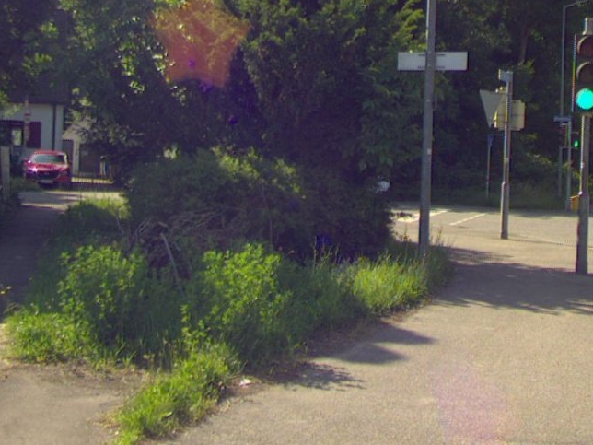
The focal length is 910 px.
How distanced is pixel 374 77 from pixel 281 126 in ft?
5.40

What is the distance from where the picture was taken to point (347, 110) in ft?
44.6

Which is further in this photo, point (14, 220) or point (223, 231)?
point (14, 220)

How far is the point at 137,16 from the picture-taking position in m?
13.9

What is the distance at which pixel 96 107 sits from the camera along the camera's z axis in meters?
14.1

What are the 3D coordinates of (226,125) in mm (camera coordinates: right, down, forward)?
(-1036, -1396, 13568)

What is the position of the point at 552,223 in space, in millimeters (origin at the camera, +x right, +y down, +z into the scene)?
(6642, -4, 24109)

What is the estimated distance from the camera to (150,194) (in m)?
11.2

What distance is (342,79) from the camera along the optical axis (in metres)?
13.8

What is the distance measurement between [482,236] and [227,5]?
8.57 metres

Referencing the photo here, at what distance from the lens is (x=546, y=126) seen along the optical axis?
5399 cm

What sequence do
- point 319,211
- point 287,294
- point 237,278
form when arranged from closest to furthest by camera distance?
1. point 237,278
2. point 287,294
3. point 319,211

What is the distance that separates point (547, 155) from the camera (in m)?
45.8

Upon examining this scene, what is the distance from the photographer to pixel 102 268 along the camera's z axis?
7167mm

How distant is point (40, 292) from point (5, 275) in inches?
106

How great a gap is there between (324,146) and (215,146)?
1669mm

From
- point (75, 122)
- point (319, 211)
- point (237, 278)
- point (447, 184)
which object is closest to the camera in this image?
point (237, 278)

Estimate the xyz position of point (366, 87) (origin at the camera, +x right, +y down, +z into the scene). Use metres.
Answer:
(1.01, -1.89, 13.22)

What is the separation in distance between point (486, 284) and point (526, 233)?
389 inches

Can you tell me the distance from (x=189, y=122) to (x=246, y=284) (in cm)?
718

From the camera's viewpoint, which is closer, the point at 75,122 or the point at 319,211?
the point at 319,211

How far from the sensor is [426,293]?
1064 centimetres

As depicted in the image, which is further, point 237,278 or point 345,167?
point 345,167
